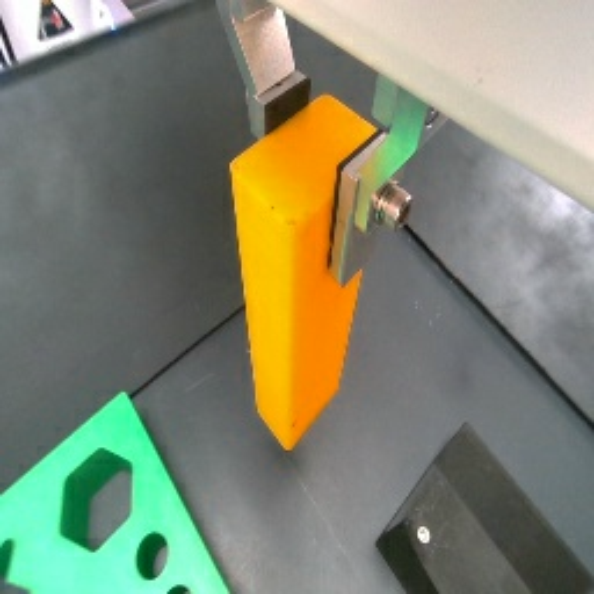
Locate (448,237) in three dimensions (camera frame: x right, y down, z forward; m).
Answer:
(0.185, -0.054, 0.421)

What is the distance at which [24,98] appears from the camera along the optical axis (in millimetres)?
270

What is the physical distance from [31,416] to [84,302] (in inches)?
3.16

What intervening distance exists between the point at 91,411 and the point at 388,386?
0.911 ft

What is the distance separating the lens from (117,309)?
31.9 centimetres

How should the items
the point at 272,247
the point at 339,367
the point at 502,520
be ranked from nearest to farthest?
the point at 272,247
the point at 339,367
the point at 502,520

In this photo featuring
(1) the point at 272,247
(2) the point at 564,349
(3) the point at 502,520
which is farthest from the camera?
(2) the point at 564,349

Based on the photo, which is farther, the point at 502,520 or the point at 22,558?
the point at 502,520

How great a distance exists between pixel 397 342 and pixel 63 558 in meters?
0.318

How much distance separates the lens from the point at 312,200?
122mm

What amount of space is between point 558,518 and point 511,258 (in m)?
0.192

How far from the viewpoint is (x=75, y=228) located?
0.296 meters

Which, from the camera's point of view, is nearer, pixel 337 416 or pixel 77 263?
pixel 77 263

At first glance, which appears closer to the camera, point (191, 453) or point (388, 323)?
point (191, 453)

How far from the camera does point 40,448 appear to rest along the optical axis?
301 mm

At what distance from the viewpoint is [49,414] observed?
0.301m

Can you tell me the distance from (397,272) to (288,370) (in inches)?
11.37

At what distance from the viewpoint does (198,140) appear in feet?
1.113

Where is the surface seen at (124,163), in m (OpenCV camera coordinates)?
(-0.142, -0.087, 0.309)

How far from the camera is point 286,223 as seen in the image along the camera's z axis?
118 mm

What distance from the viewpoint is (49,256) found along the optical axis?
0.289m

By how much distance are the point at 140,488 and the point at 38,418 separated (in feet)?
0.360

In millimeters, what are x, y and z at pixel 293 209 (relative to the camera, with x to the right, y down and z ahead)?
(1, -22, 119)
